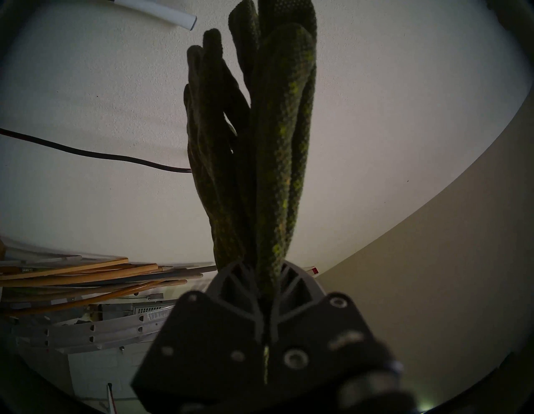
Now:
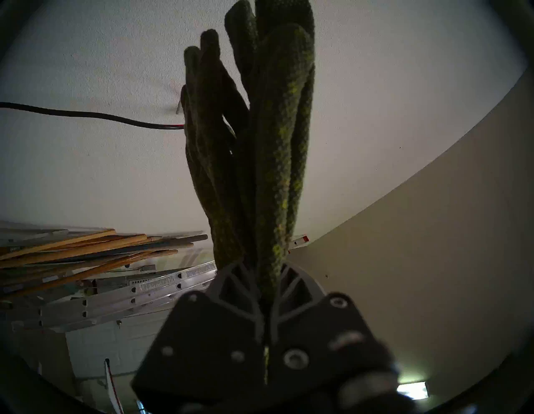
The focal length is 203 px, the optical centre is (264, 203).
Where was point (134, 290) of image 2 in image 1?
[141, 318]
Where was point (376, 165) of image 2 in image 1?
[384, 198]
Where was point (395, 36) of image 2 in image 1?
[401, 79]
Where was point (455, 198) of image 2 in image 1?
[463, 228]
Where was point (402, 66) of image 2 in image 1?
[407, 107]
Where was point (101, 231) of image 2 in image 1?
[114, 259]
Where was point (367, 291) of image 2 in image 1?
[378, 325]
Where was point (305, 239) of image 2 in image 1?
[315, 271]
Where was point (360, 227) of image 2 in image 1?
[370, 259]
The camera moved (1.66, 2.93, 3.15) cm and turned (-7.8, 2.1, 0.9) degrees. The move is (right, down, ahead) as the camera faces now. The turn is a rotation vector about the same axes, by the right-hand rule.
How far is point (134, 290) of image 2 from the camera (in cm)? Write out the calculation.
Match in image 1: (141, 318)
Lens distortion: too large to triangulate
Depth by eye: about 114.4 cm
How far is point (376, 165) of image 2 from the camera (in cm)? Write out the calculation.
Match in image 1: (384, 198)
Lens distortion: small
With the camera's turn undone = (384, 198) rotated by (7.8, -2.1, -0.9) degrees = (375, 169)
Shift in y = 169 - 165 = 4 px, too small to triangulate
Depth by eye: about 127.6 cm
